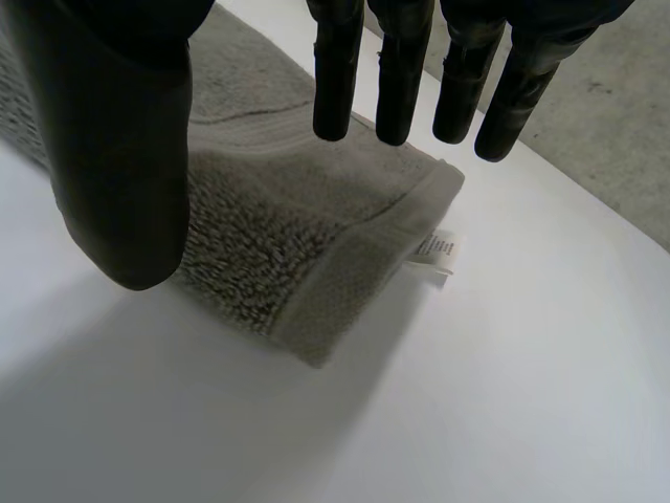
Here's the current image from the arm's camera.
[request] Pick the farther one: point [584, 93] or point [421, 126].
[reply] Point [584, 93]
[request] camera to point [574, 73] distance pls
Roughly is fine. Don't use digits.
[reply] Twenty-one inches
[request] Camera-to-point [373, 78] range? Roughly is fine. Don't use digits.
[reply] Twenty inches
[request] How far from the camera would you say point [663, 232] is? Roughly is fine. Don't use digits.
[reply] Twenty-two inches
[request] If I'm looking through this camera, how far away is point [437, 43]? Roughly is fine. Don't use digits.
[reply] Twenty-three inches
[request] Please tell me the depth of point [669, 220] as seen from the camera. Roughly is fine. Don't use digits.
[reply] Twenty-two inches
